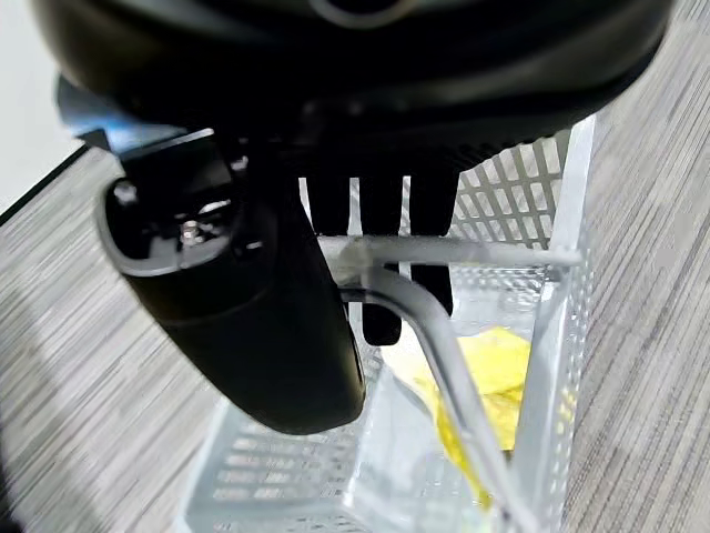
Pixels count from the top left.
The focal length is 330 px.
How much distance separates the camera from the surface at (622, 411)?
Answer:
525 mm
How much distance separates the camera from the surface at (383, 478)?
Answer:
394 mm
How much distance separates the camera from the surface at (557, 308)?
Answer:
213 mm
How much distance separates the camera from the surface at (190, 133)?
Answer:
54 mm
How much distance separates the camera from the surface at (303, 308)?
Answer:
65 mm
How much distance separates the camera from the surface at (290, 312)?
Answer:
63 mm
